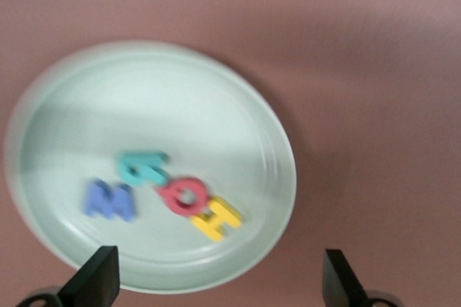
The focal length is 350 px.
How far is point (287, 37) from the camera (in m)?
0.234
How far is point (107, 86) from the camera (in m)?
0.238
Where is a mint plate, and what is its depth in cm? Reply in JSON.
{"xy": [72, 110], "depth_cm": 24.2}
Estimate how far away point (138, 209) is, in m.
0.279
